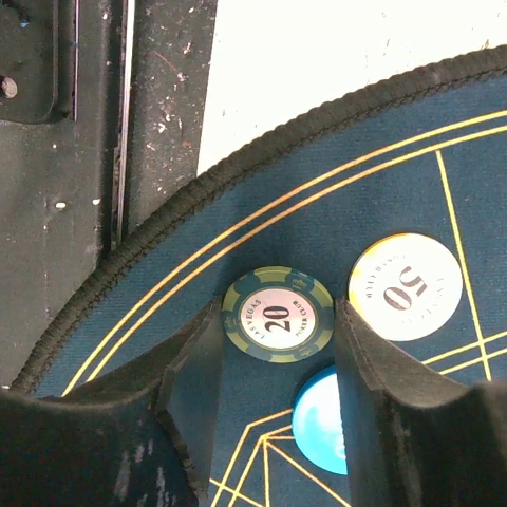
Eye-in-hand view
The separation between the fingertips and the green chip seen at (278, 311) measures 3 mm.
